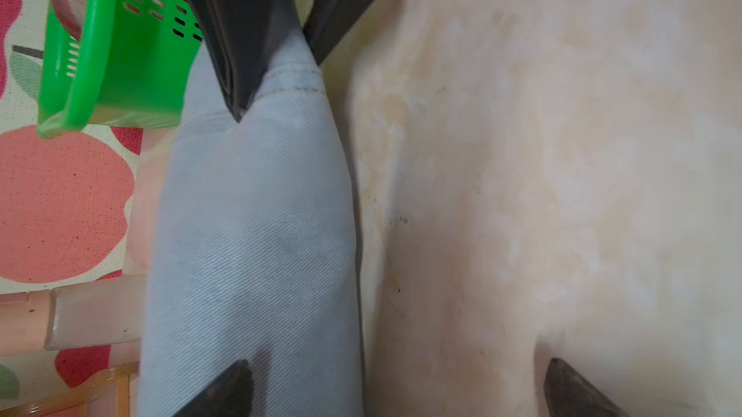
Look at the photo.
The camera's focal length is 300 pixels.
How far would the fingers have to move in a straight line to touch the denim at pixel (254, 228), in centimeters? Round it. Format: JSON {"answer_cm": 7}
